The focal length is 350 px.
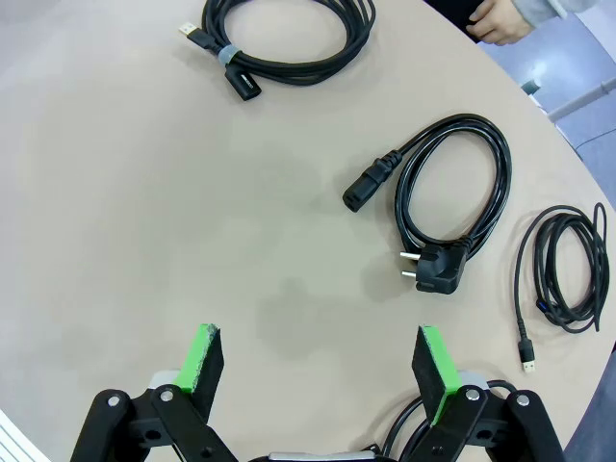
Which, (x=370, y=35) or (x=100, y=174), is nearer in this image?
(x=100, y=174)

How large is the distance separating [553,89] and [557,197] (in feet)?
6.02

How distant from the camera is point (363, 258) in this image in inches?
10.48

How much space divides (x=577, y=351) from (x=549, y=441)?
0.34 metres

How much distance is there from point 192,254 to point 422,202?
188 mm

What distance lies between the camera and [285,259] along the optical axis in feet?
0.84

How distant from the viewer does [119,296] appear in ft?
0.76

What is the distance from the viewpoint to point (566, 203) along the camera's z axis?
0.32 metres

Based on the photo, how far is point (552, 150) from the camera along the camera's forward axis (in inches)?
12.63

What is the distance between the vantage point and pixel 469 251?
0.26 m

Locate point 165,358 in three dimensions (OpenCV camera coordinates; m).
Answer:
(-0.107, 0.088, 0.231)

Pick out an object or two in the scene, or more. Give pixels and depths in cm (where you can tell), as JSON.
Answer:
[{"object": "grey band", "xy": [228, 55]}, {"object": "round plug", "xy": [442, 269], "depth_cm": 24.5}, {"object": "thin looped cord", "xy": [563, 269]}]

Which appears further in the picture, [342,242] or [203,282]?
[342,242]

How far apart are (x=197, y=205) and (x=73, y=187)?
0.11 meters

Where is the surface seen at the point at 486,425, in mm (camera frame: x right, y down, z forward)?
(53, 57, 85)

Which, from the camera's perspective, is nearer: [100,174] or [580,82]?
[100,174]

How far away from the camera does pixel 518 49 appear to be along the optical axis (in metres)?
1.51

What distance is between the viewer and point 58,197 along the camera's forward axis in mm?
229
